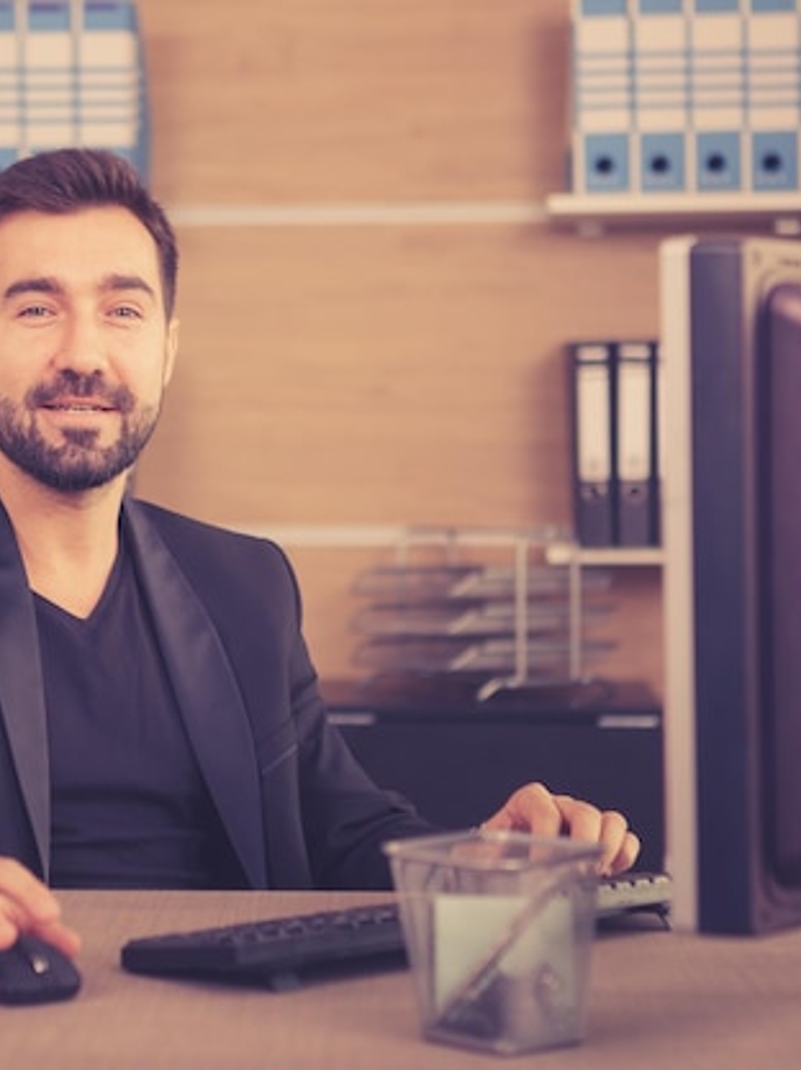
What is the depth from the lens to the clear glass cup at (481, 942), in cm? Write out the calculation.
Edges: (493, 831), (493, 1054)
Actual span across the view ~ 11.1 cm
Apparent span = 1054 - 831 = 223 px
Focal length ~ 2070 px
Distance from the camera = focal length * actual span / apparent span = 2070 * 11.1 / 223 = 103.0 cm
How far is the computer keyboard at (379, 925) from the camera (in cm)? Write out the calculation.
Edges: (123, 969), (672, 890)
Actual span across the view ~ 31.5 cm
Apparent span = sqrt((672 - 123)**2 + (969 - 890)**2) = 555 px
Distance from the camera = focal length * actual span / apparent span = 2070 * 31.5 / 555 = 117.5 cm
